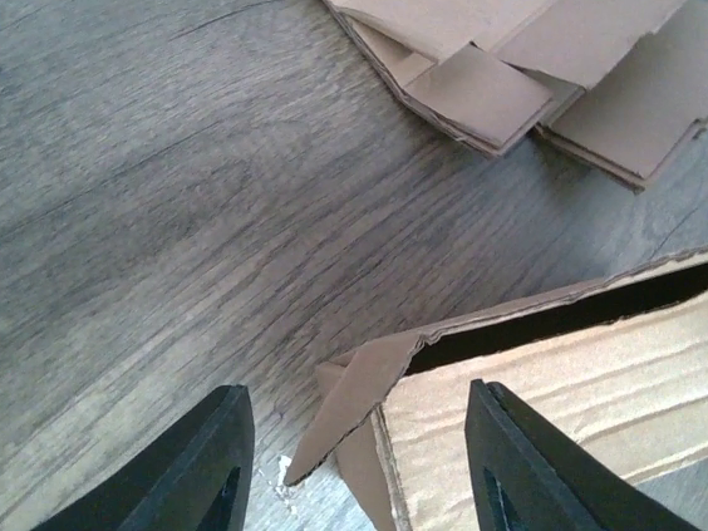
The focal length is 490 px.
The lateral correction needed for the box seen at column 583, row 349 is to the right.
Counting only the direction the gripper points, the box seen at column 583, row 349 is ahead of the jaw tips by 0.050 meters.
